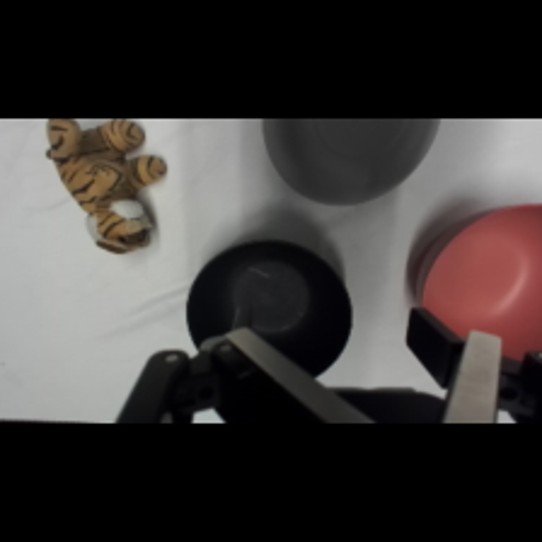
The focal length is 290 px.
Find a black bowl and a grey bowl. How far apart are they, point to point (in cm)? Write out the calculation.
Black bowl: at (269, 303), depth ≈ 36.8 cm
Grey bowl: at (349, 158), depth ≈ 25.7 cm
Difference in the image plane ≈ 15.6 cm
Depth difference = 36.8 - 25.7 = 11.1 cm
Distance = √(difference in the image plane² + depth difference²) = √(15.6² + 11.1²) = 19.1 cm
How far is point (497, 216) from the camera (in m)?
0.311
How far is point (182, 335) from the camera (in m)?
0.392
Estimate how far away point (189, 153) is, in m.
0.320
